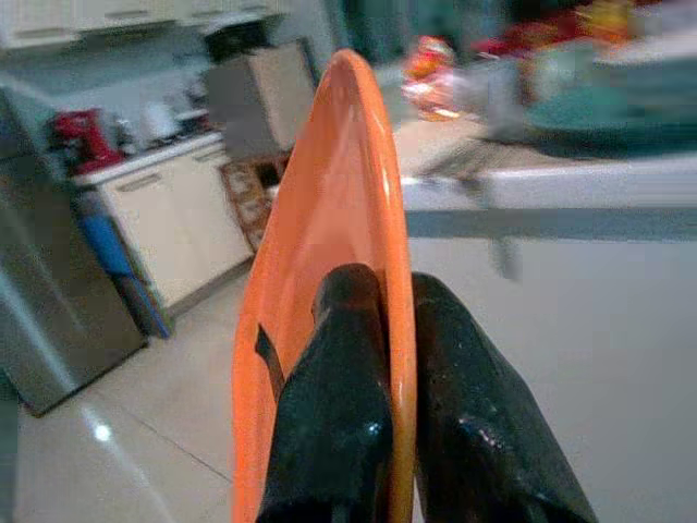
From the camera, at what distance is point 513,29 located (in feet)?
2.401

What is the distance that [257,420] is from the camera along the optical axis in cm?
23.2

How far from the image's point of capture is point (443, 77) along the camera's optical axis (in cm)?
79.7

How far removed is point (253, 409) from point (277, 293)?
6.6cm

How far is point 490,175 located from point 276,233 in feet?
0.956

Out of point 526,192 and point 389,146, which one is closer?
point 389,146

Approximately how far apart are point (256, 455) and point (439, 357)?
0.187 metres

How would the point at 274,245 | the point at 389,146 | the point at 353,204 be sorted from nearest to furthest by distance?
the point at 389,146 → the point at 353,204 → the point at 274,245

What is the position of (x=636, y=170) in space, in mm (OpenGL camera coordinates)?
(239, 72, -364)

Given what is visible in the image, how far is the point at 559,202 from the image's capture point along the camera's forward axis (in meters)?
0.405

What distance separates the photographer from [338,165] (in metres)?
0.152

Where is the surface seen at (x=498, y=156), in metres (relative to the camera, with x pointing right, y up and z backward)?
(0.169, 0.114, -0.500)

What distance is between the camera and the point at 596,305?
1.459 feet

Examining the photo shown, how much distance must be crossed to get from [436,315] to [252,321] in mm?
194

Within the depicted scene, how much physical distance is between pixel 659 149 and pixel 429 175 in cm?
21.1

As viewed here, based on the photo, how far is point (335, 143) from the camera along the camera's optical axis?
0.493 ft

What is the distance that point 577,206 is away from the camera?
0.397 metres

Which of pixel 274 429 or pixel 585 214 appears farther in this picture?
pixel 585 214

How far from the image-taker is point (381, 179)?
8.0 centimetres

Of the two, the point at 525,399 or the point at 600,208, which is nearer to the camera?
the point at 525,399

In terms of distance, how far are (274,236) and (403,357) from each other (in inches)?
6.41

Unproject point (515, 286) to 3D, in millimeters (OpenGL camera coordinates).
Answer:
(185, -32, -488)

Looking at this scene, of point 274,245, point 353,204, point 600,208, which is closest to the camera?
point 353,204
